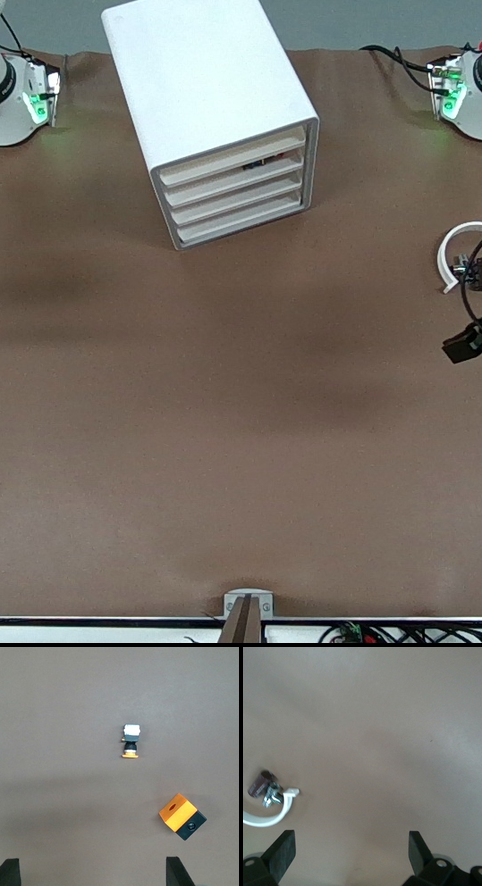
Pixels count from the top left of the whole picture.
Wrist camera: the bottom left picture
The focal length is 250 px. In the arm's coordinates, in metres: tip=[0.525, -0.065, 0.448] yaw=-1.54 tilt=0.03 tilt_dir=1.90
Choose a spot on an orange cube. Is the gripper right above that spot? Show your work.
Orange cube: at (182, 816)
Where the gripper would land: (109, 772)
Gap right in the picture ≈ 0.163 m
Gap up in the picture ≈ -0.091 m
Picture right, in the arm's axes = (cos(yaw), sin(yaw)) = (cos(-1.54), sin(-1.54)) = (0.031, -1.000)
Picture up, in the arm's axes = (-sin(yaw), cos(yaw)) = (1.000, 0.031)
Move = gap right × picture right + gap up × picture up = 0.163 × (0.031, -1.000) + (-0.091) × (1.000, 0.031) = (-0.086, -0.166) m
Target = tip + move = (0.525, -0.065) + (-0.086, -0.166) = (0.439, -0.231) m
Length of the move = √((-0.086)² + (-0.166)²) = 0.187 m
Lined up (within 0.02 m)? 0.187 ≥ 0.02, so no
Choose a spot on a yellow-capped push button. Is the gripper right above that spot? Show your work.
Yellow-capped push button: at (130, 740)
Where the gripper would land: (109, 772)
Gap right in the picture ≈ 0.051 m
Gap up in the picture ≈ 0.077 m
Picture right, in the arm's axes = (cos(yaw), sin(yaw)) = (cos(-1.54), sin(-1.54)) = (0.031, -1.000)
Picture up, in the arm's axes = (-sin(yaw), cos(yaw)) = (1.000, 0.031)
Move = gap right × picture right + gap up × picture up = 0.051 × (0.031, -1.000) + 0.077 × (1.000, 0.031) = (0.079, -0.049) m
Target = tip + move = (0.525, -0.065) + (0.079, -0.049) = (0.604, -0.114) m
Length of the move = √(0.079² + (-0.049)²) = 0.093 m
Lined up (within 0.02 m)? 0.093 ≥ 0.02, so no
